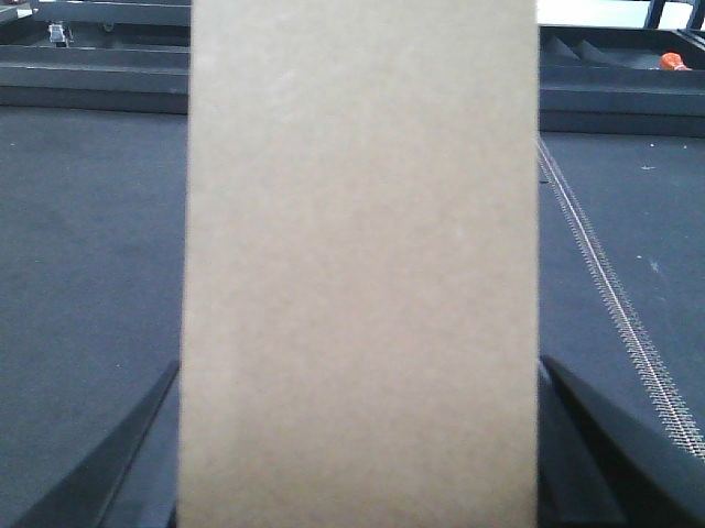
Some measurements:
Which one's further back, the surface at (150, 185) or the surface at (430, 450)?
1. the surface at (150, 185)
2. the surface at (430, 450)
1
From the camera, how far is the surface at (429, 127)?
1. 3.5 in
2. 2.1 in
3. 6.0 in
1
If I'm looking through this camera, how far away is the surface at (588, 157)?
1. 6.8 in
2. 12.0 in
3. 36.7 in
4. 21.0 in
3
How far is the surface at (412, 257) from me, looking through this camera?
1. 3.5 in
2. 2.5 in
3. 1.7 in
1
